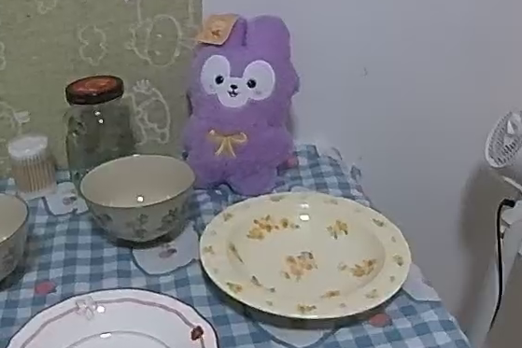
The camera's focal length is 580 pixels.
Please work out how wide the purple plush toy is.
12.0 centimetres

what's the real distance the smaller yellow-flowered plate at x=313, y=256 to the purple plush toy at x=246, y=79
23.0 centimetres

